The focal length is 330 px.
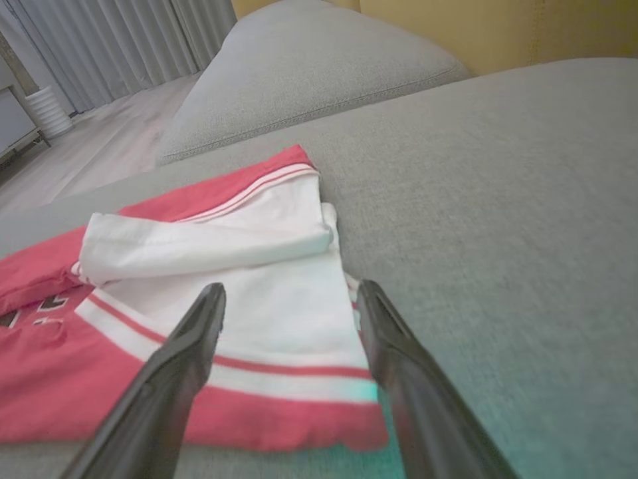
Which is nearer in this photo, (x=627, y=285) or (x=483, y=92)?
(x=627, y=285)

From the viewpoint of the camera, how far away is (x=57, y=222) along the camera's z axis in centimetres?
30.0

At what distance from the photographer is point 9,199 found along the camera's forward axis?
5.558ft

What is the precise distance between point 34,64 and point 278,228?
4.165 metres

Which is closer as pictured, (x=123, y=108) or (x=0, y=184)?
(x=0, y=184)

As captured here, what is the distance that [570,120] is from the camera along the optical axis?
0.241m

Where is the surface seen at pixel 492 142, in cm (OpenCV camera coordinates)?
(11.5, -6.5, 23.6)

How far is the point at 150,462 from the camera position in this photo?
0.056 metres

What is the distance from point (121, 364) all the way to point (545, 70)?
1.409 ft

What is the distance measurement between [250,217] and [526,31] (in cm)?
49.1

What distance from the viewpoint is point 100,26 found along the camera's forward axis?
2991 millimetres

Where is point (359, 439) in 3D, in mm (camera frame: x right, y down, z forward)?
(14, 66, 104)

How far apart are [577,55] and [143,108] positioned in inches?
114.89

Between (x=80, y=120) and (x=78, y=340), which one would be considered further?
(x=80, y=120)

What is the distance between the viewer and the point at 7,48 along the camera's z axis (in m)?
2.439

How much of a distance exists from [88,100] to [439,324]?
14.169ft

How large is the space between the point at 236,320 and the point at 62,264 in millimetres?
143

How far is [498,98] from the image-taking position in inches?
11.59

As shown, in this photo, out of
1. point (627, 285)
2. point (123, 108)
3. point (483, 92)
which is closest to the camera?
point (627, 285)

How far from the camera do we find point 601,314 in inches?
5.13

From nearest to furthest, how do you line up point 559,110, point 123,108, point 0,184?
point 559,110 → point 0,184 → point 123,108

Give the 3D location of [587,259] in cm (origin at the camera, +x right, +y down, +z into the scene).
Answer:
(11.6, 0.9, 14.9)

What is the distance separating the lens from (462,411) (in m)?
0.065
